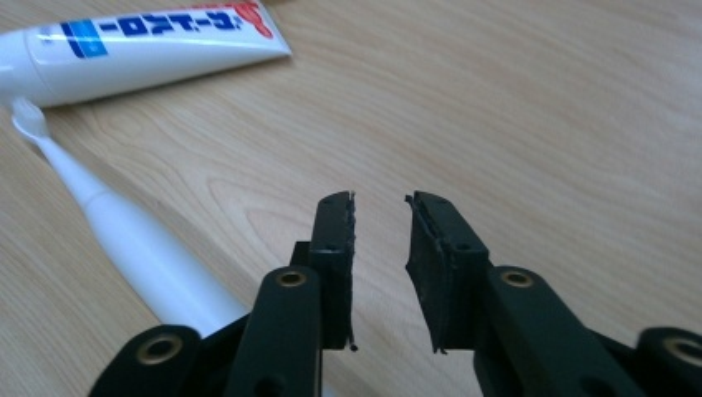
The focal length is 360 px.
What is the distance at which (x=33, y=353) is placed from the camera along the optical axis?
0.473 ft

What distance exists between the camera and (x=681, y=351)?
0.055 meters

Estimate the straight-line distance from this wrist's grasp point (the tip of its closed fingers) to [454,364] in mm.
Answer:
75

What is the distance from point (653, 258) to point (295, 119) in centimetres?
18.8

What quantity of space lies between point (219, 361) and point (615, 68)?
0.269 metres

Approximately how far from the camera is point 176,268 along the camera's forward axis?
0.148m

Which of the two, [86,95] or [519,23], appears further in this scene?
[519,23]

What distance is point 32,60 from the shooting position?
0.178 m

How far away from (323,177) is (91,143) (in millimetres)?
129

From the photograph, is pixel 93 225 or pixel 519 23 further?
pixel 519 23

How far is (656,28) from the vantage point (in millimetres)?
240

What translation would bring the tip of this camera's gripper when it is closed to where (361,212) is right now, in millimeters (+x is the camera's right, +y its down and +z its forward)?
(-3, 0, 62)

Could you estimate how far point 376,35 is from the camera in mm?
236

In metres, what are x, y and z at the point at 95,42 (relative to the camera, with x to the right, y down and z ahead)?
(-0.133, -0.081, 0.186)

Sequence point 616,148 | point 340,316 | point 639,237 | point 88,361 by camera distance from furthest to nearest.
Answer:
1. point 616,148
2. point 639,237
3. point 88,361
4. point 340,316

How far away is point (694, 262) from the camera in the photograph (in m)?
0.163

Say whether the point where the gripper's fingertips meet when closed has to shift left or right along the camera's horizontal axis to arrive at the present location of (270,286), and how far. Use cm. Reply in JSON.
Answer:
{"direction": "left", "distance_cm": 2.4}

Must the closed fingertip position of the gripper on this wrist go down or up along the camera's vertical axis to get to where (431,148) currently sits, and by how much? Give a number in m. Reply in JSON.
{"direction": "up", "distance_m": 0.034}

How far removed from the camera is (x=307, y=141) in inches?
7.68

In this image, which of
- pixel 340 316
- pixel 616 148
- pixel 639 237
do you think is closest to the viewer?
pixel 340 316

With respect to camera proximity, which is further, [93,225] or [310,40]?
[310,40]

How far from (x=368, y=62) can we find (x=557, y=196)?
13.3 centimetres

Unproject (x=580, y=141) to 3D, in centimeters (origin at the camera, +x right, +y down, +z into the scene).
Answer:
(12.6, -3.1, 19.6)

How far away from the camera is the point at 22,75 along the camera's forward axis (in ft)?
0.586

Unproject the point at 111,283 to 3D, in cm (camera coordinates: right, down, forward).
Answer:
(-10.5, 3.8, 15.8)

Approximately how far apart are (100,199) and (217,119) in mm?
71

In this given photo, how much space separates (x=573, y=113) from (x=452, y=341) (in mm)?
183
